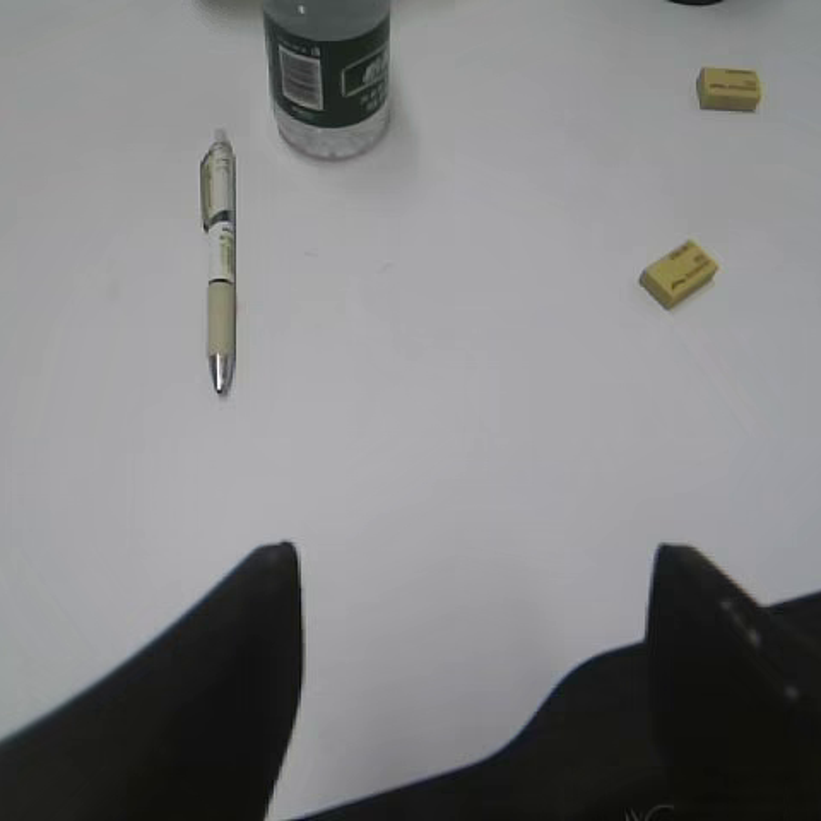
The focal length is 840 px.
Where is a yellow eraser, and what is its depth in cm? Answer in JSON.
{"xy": [673, 277], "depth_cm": 40.8}
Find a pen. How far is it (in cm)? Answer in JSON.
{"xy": [218, 170], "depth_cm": 41.5}
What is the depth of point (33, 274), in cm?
38.5
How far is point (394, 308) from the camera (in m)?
0.397
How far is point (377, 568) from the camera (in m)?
0.339
